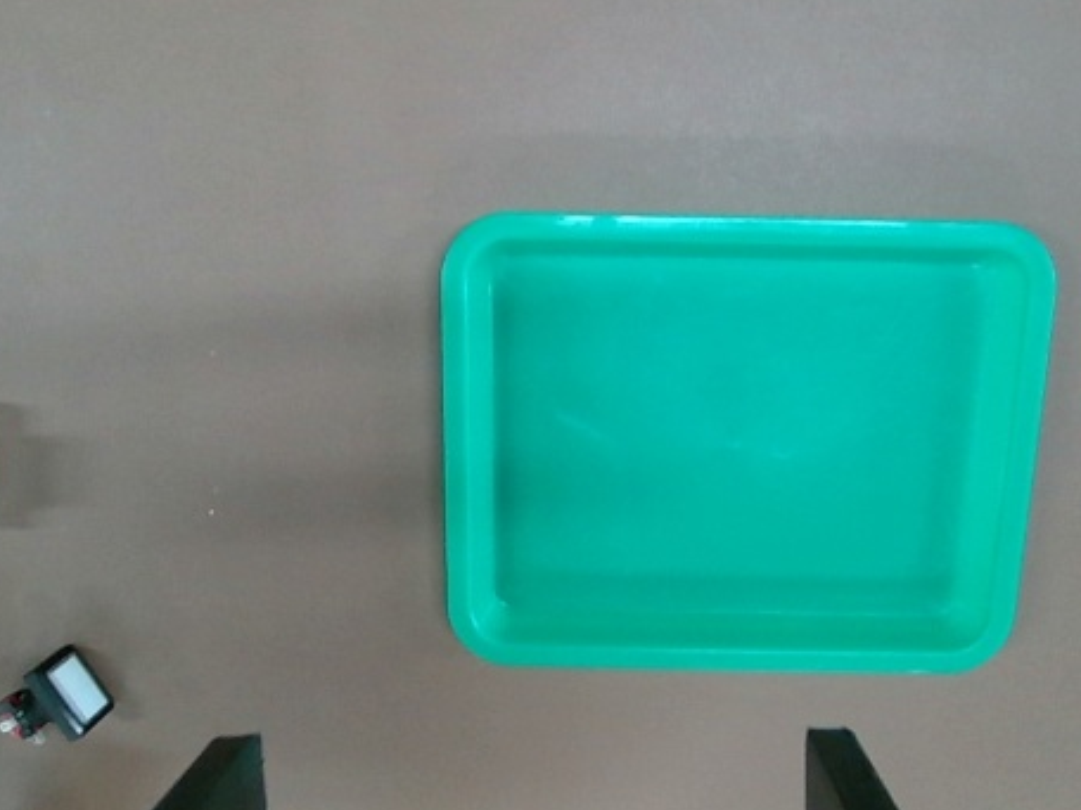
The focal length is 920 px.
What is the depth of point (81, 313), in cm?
52.6
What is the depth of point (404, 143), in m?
0.502
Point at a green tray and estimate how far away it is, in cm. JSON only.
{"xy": [740, 444], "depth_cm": 53.8}
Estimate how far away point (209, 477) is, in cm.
54.6
